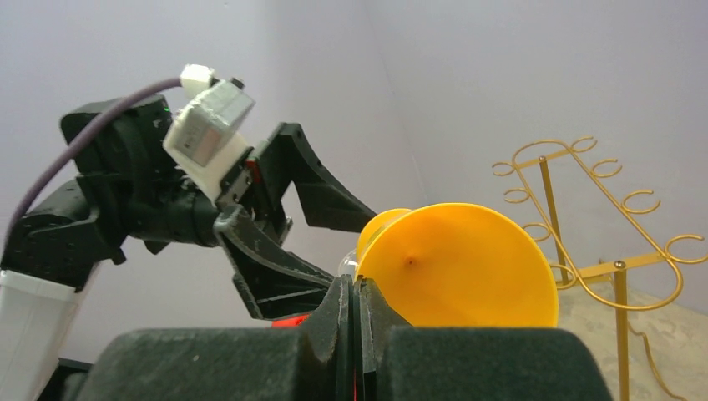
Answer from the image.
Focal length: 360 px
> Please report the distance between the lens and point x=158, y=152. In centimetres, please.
26.4 centimetres
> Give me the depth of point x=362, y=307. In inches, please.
3.9 inches
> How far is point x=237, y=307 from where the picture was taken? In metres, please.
0.809 metres
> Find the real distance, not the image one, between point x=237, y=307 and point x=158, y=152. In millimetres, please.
619 millimetres
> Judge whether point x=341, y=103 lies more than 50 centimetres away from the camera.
Yes
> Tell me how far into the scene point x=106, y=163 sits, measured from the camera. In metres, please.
0.257 metres
